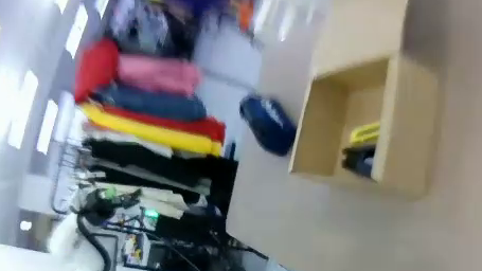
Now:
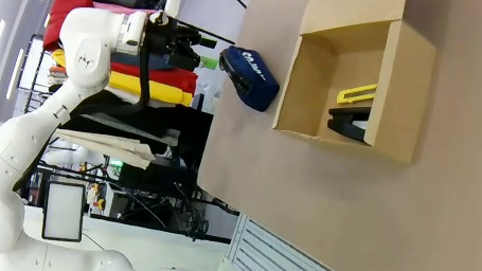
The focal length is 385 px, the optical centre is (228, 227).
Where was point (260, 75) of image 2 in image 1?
[276, 121]
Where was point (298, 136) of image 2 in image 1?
[313, 177]
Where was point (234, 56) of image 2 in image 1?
[252, 104]
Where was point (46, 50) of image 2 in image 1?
[76, 104]
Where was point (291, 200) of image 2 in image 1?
[313, 242]
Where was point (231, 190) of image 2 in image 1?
[257, 235]
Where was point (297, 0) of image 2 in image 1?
[308, 43]
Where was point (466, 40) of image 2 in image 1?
[466, 65]
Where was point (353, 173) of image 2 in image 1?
[368, 210]
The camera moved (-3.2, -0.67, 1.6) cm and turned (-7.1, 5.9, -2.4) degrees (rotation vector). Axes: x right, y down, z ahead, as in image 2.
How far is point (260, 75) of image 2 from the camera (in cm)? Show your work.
Same point in image 1: (276, 121)
Lens distortion: too large to triangulate
Depth by eye ≈ 77.8 cm
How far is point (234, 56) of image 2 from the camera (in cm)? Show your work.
Same point in image 1: (252, 104)
Lens distortion: too large to triangulate
Depth by eye ≈ 82.3 cm
